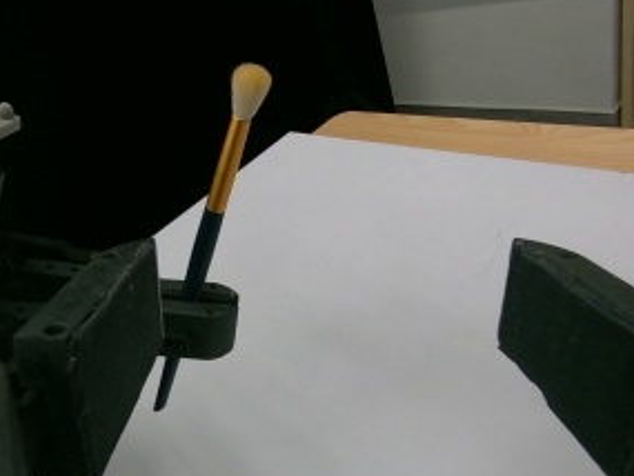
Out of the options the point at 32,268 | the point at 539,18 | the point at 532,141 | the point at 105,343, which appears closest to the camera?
the point at 105,343

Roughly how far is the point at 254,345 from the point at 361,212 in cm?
16.6

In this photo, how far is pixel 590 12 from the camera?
128.1 cm

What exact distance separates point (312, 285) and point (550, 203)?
19.6 centimetres

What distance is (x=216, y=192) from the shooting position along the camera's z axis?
17.1 cm

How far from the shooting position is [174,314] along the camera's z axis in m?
0.18

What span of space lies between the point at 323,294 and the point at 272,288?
0.169 feet

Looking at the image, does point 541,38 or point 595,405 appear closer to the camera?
point 595,405

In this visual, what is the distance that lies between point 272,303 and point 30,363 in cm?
33.7

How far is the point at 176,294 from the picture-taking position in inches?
7.52

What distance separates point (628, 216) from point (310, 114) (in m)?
1.38

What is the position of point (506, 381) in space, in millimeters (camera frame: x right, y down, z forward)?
(106, 81, 279)

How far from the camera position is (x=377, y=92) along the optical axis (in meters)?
1.64

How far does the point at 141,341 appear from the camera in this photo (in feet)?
0.28

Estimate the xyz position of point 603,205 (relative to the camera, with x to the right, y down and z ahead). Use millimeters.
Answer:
(208, -23, 363)

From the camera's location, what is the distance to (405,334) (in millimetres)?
328

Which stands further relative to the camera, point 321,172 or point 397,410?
point 321,172

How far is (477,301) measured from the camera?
0.33 meters

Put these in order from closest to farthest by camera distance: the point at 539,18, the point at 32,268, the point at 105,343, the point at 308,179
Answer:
the point at 105,343
the point at 32,268
the point at 308,179
the point at 539,18

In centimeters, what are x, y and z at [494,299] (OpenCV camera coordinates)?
(11.7, 4.1, 32.8)

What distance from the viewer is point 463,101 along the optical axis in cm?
169.0

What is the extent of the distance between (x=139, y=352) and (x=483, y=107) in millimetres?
1735

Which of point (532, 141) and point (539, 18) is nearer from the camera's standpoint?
point (532, 141)
